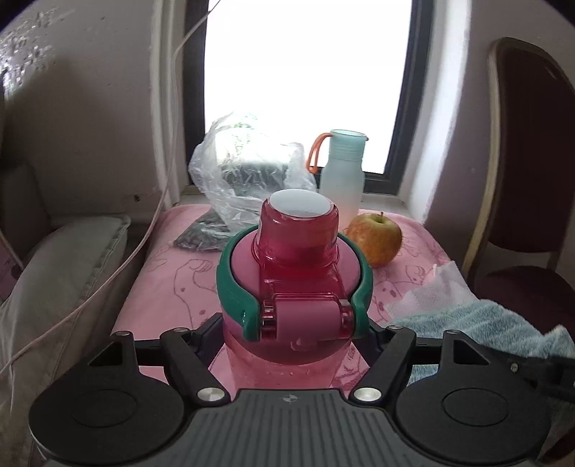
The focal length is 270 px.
Estimate the distance that separates the pale bottle at 341,172 and the apple at 375,238.
A. 18.6 centimeters
B. 5.7 centimeters
C. 10.3 centimeters
-> C.
Looking at this photo, what's the depth of the plastic bag at 237,169?
A. 16.0 centimeters
B. 32.4 centimeters
C. 65.3 centimeters
-> B.
Distance between the towel at 484,323 and the cushion at 64,258 please
A. 103.2 centimeters
B. 22.2 centimeters
C. 47.8 centimeters
D. 10.3 centimeters
-> C.
Depth of the towel at 484,323 from the viewer?
A. 14.7 centimeters
B. 143.2 centimeters
C. 67.0 centimeters
D. 31.3 centimeters
-> A.
Is the point at 100,169 or is the pink bottle at 298,258 the farther one from the camera?
A. the pink bottle at 298,258
B. the point at 100,169
-> B.
Let me check the distance from the plastic bag at 237,169 to the pink bottle at 298,258.
A. 6.4 centimeters
B. 13.0 centimeters
C. 26.3 centimeters
D. 53.4 centimeters
-> C.
